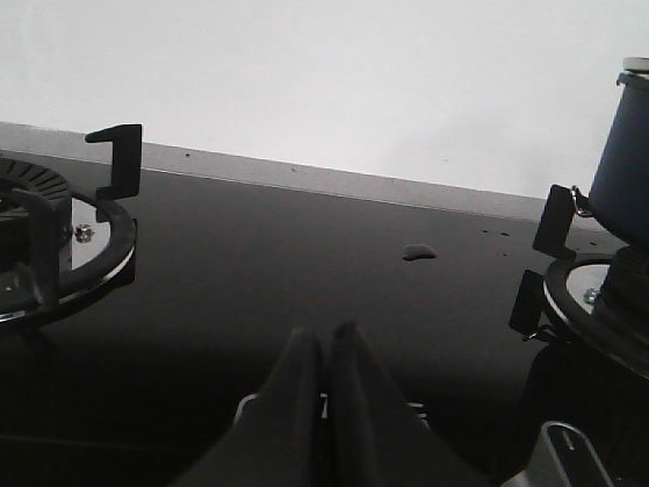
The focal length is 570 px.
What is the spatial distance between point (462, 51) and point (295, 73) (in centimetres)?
16.0

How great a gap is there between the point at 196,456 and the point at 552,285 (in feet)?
0.830

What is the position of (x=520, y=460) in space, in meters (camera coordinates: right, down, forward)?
(0.079, 0.087, 0.237)

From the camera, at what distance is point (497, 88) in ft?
1.803

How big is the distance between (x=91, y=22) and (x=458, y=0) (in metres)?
0.331

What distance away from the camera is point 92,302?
0.291m

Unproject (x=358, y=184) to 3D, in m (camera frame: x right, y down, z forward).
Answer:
(0.032, -0.056, 0.541)

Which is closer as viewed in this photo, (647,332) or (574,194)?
(647,332)

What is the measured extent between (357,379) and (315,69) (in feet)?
1.562

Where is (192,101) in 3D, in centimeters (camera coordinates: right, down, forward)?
(-12.5, -13.4, 53.5)

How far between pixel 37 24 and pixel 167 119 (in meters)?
0.134

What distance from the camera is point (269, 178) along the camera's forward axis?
51.4cm

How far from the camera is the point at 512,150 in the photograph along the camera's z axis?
0.576 m

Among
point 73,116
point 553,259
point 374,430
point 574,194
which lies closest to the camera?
point 374,430

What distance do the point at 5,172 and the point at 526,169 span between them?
0.467 metres

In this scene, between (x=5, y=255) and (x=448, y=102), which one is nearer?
(x=5, y=255)

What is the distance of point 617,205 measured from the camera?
31.4cm

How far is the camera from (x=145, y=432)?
0.220m

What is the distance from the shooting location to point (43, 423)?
217 millimetres

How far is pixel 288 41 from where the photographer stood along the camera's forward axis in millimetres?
519

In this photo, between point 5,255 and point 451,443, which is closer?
point 451,443

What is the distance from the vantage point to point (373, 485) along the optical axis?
0.221 ft

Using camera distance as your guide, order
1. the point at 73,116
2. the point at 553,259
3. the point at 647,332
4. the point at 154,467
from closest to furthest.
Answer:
the point at 154,467 < the point at 647,332 < the point at 553,259 < the point at 73,116
